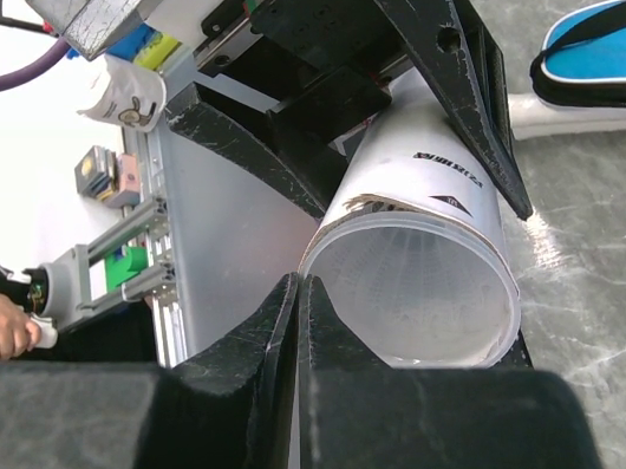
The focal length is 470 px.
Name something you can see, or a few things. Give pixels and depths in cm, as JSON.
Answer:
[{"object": "translucent cap", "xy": [410, 295], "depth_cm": 16.0}]

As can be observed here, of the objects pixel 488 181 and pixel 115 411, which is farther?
pixel 488 181

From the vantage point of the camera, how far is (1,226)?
6.934 feet

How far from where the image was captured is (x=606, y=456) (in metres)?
0.361

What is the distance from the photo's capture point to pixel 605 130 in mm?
370

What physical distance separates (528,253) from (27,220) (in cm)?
237.0

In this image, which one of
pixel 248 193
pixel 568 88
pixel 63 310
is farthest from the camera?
pixel 63 310

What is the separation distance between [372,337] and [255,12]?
0.120 meters

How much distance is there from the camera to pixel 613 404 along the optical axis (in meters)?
0.361

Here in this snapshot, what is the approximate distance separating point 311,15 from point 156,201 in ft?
2.249

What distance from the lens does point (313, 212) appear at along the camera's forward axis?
212 millimetres

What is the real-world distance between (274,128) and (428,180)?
8.6cm

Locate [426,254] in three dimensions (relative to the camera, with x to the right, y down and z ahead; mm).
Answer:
(37, 7, 152)

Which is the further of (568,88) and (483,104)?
(568,88)

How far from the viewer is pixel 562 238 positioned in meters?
0.395

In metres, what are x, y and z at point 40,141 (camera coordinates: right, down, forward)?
(-1.397, -0.479, 2.372)

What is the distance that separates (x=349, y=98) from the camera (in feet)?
0.708

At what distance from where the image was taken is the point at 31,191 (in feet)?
7.423
